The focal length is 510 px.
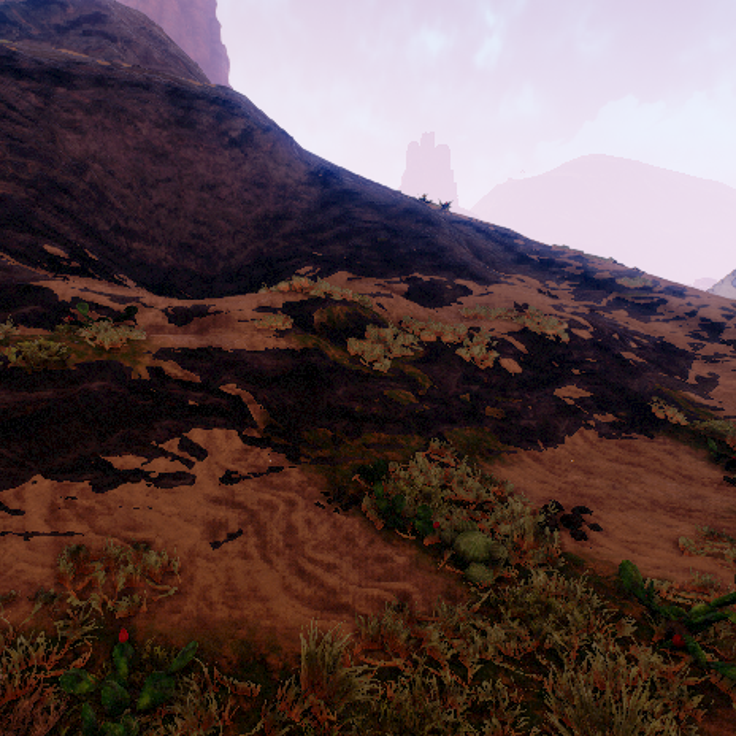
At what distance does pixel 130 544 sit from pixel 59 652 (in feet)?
3.29

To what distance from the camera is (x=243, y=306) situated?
28.1ft

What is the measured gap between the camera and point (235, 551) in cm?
387

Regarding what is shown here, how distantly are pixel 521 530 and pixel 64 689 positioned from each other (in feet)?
13.2

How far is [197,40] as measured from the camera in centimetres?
7494

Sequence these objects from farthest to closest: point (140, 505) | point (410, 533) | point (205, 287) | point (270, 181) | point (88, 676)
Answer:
1. point (270, 181)
2. point (205, 287)
3. point (410, 533)
4. point (140, 505)
5. point (88, 676)

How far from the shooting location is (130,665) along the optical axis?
8.43 ft

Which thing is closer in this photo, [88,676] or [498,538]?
[88,676]

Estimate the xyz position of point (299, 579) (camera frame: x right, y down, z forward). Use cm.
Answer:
(-52, 158, 370)

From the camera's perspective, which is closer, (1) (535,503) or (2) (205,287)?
(1) (535,503)

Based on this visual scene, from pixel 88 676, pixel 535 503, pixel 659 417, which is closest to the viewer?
pixel 88 676

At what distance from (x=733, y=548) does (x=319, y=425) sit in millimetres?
4198

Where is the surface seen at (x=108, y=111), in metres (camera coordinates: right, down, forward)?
(-7.02, -6.90, 13.28)

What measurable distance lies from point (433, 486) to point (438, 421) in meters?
1.78

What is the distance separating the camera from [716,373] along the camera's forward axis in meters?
12.0

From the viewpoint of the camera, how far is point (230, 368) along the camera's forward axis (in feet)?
20.5

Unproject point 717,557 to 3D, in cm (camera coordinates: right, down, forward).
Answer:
(314, 172, 486)

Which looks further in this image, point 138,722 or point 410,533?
point 410,533

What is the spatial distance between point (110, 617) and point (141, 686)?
2.42 ft

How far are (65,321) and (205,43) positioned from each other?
283ft

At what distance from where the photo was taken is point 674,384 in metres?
10.6

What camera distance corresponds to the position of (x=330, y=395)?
22.0 ft

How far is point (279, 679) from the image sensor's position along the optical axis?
2818 mm
